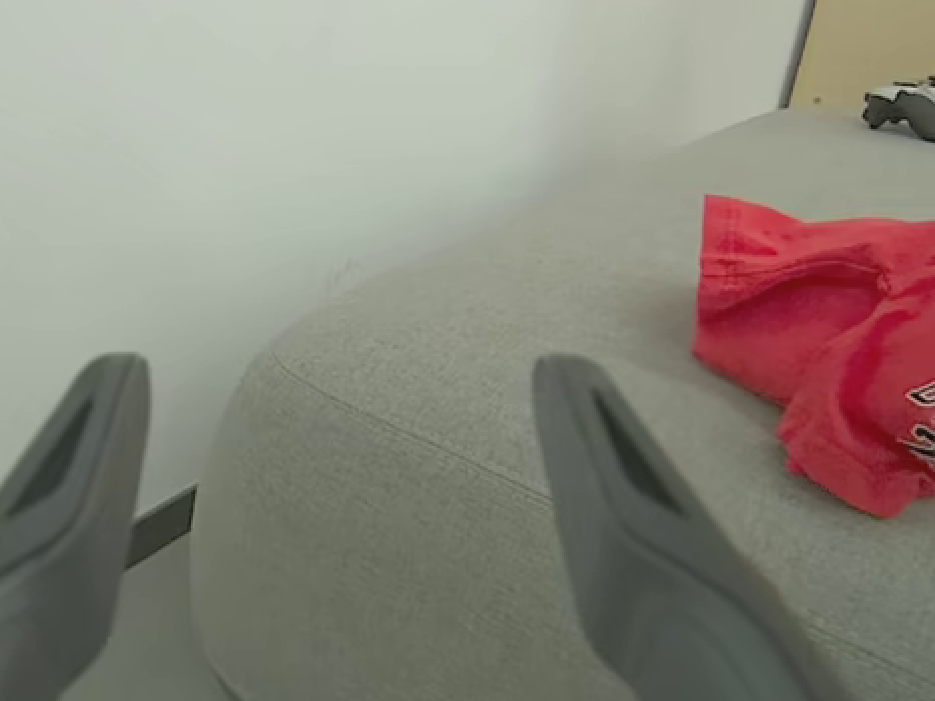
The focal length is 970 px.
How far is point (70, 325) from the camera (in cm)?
75.9
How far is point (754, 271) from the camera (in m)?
0.49
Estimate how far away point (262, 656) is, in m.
0.59
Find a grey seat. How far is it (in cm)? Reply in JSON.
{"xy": [441, 620], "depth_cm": 48.9}
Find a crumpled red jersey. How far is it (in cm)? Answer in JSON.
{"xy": [890, 341], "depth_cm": 42.9}
